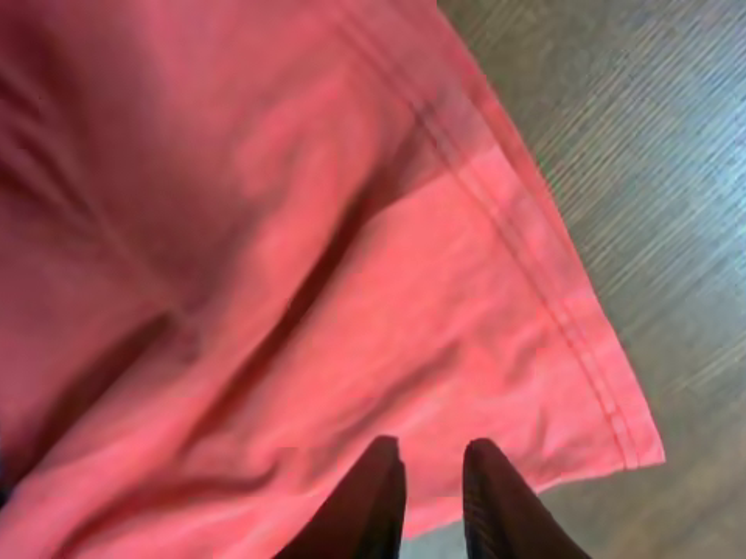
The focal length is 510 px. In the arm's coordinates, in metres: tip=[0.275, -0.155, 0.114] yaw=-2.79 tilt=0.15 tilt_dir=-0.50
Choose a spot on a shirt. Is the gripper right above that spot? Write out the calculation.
Shirt: pixel (330, 280)
Spot straight below the gripper: (461, 280)
Error right in the image ≈ -0.051 m
Error up in the image ≈ 0.000 m
Image right, in the arm's axes = (cos(yaw), sin(yaw)) = (cos(-2.79), sin(-2.79)) = (-0.939, -0.344)
Image up, in the arm's axes = (-sin(yaw), cos(yaw)) = (0.344, -0.939)
Move = error right × image right + error up × image up = -0.051 × (-0.939, -0.344) + 0.000 × (0.344, -0.939) = (0.048, 0.018) m
Goal = tip + move = (0.275, -0.155) + (0.048, 0.018) = (0.323, -0.137) m
Length of the move = √(0.048² + 0.018²) = 0.051 m
Lined up (within 0.02 m)? 0.051 ≥ 0.02, so no
